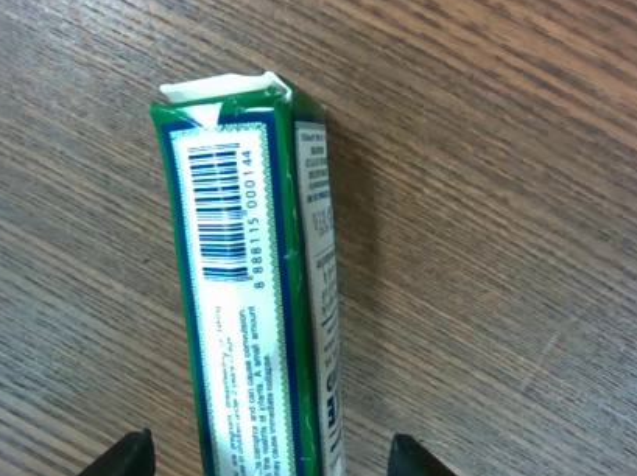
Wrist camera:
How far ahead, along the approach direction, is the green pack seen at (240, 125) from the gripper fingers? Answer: roughly 1.5 centimetres
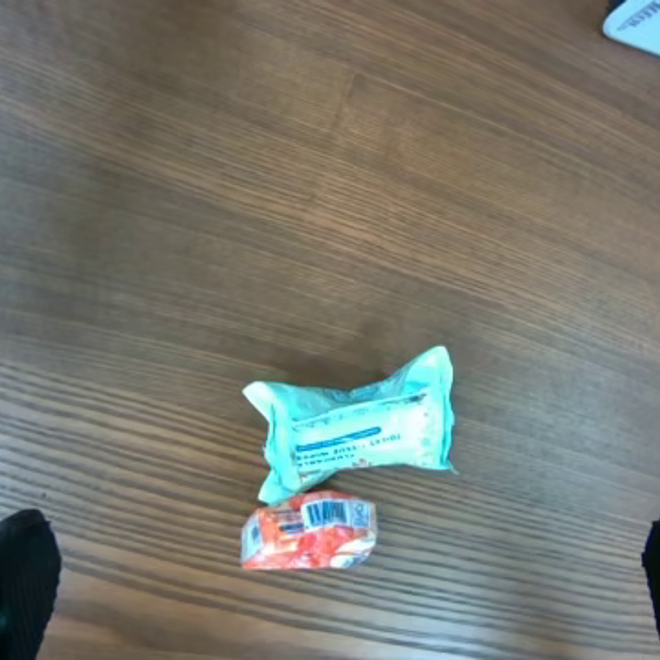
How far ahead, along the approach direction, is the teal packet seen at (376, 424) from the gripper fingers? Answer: roughly 20.7 centimetres
